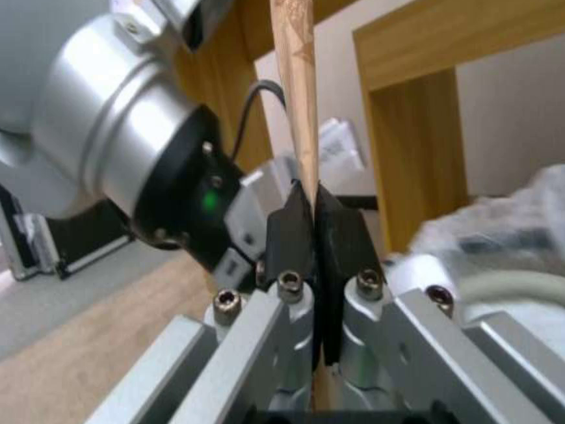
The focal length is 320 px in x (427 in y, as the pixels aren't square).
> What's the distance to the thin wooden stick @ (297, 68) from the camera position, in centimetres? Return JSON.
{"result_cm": 13.0}
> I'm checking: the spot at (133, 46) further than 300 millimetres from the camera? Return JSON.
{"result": false}
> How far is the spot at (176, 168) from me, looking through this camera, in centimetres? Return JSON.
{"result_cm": 14.1}
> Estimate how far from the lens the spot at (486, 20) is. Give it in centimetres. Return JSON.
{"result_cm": 41.4}
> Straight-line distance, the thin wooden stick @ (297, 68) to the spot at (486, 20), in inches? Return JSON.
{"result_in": 16.4}
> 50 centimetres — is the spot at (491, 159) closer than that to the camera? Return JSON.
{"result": false}
